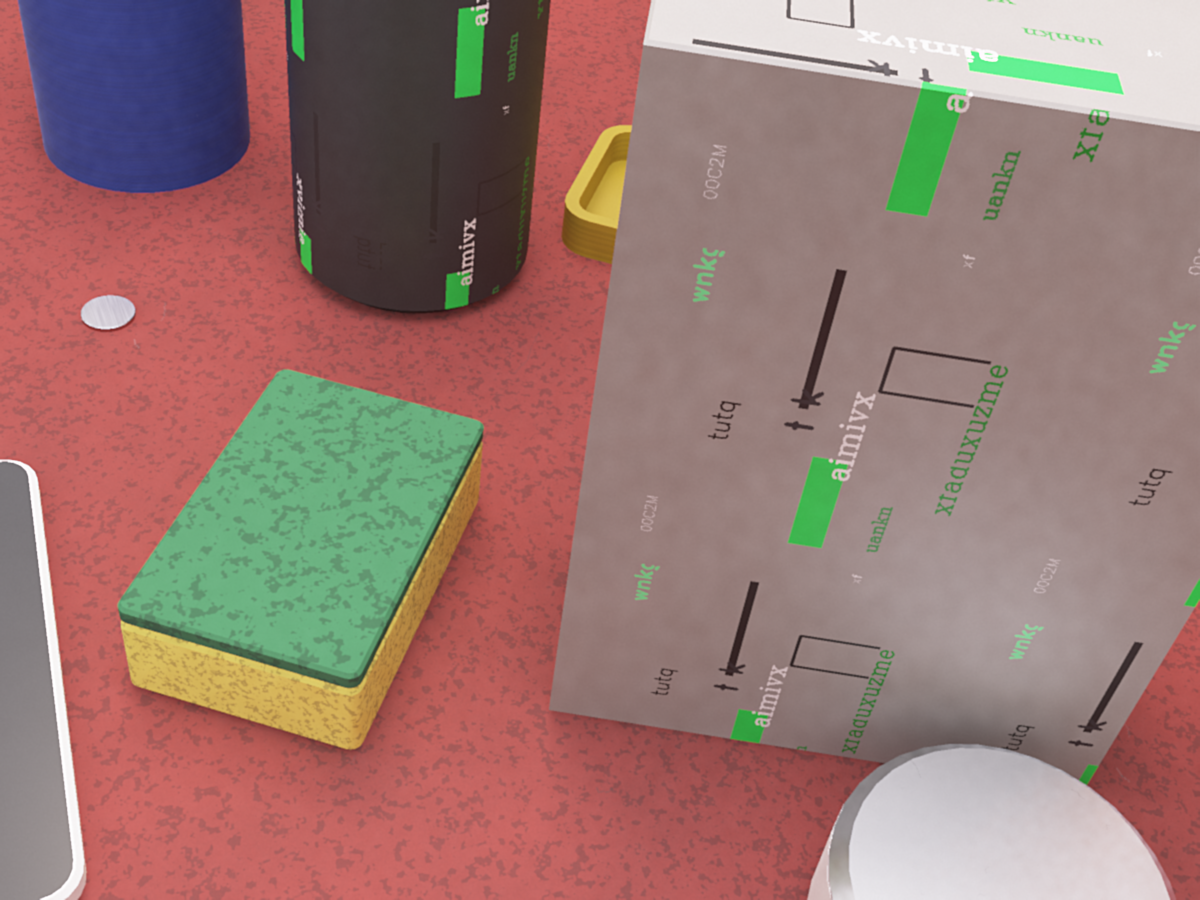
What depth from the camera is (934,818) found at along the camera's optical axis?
1.153 ft

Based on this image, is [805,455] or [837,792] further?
[837,792]

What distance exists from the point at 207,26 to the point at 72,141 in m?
0.070

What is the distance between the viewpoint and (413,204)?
1.589 ft

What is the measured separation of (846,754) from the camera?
402mm

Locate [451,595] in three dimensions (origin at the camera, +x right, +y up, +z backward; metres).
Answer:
(-0.044, -0.043, -0.431)

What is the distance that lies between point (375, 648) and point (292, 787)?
0.142 ft

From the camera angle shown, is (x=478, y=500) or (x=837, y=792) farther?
(x=478, y=500)

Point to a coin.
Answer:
(108,313)

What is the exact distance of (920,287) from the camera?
29.3 centimetres

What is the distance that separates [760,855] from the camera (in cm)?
37.9

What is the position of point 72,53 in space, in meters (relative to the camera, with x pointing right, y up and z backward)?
(-0.189, 0.142, -0.519)

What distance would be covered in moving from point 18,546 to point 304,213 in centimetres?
15.9

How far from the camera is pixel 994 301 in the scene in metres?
0.294

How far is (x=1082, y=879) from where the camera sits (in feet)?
1.127

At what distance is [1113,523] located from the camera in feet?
1.088

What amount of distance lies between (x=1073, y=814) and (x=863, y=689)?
2.36 inches

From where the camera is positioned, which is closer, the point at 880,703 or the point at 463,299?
the point at 880,703
